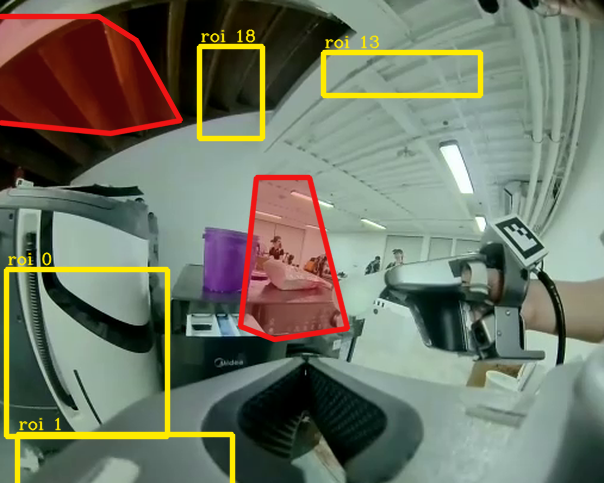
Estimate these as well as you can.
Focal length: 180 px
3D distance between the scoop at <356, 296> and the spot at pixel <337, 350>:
1.6 feet.
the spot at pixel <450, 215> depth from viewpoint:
11.8 feet.
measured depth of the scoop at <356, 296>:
0.6 feet.
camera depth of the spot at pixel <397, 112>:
4.7 feet.
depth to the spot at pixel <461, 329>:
0.5 feet.
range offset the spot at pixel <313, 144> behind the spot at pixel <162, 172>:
4.1 feet.
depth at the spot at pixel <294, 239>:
19.1 feet.
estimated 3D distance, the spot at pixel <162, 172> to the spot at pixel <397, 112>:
7.1 feet.
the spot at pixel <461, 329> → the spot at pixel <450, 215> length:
15.9 feet.
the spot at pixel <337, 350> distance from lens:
1.8 feet.
